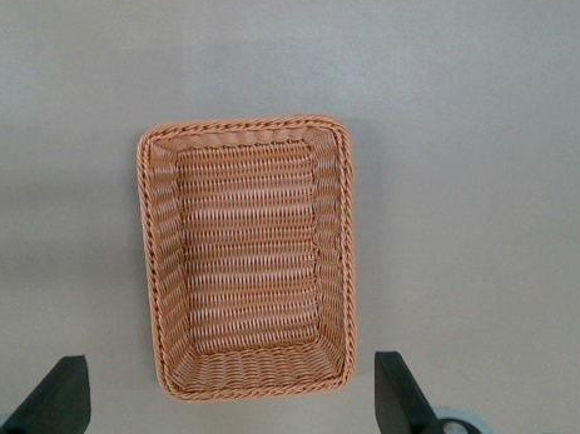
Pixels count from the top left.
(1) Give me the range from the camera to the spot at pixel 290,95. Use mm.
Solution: I'd say 596 millimetres.
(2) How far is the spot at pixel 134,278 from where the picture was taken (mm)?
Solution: Maybe 629 millimetres.
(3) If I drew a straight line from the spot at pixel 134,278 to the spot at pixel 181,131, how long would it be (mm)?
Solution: Looks like 212 millimetres.
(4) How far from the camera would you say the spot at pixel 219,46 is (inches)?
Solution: 22.7 inches or so.
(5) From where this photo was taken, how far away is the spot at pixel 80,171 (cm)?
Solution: It's 59.5 centimetres away.
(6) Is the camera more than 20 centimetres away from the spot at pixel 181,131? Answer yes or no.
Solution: Yes.
